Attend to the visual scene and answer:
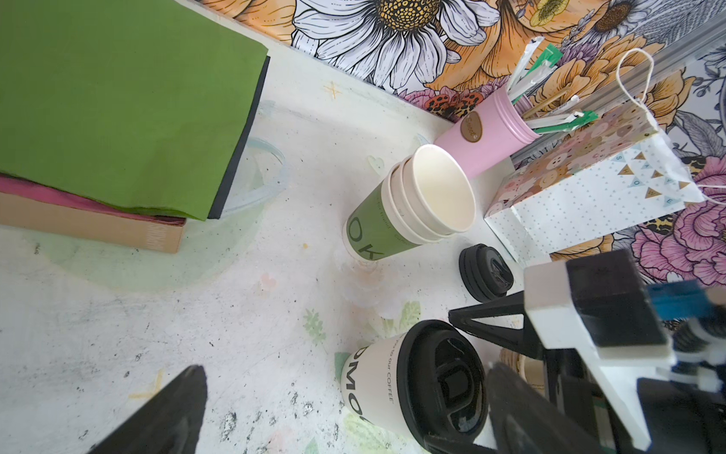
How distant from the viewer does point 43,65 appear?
0.200 meters

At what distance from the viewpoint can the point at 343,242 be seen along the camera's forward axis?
14.46 inches

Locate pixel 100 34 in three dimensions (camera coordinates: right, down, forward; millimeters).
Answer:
(-221, -152, 227)

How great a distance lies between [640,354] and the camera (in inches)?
5.22

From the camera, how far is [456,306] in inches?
17.86

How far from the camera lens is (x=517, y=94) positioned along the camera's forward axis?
463mm

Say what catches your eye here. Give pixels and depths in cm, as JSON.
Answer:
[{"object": "matt paper takeout coffee", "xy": [382, 383], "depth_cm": 23.4}]

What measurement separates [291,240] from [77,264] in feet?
0.586

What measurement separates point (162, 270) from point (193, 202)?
0.248 feet

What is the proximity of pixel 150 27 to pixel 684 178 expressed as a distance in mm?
662

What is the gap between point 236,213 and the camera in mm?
297

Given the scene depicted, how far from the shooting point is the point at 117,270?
0.222 m

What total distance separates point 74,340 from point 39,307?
0.103 ft

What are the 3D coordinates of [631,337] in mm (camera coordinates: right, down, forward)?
(116, 44, 133)

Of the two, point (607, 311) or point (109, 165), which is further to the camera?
point (109, 165)

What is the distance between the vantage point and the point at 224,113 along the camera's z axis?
10.24 inches

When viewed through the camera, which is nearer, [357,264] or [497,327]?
[497,327]

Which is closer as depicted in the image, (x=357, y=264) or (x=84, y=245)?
(x=84, y=245)
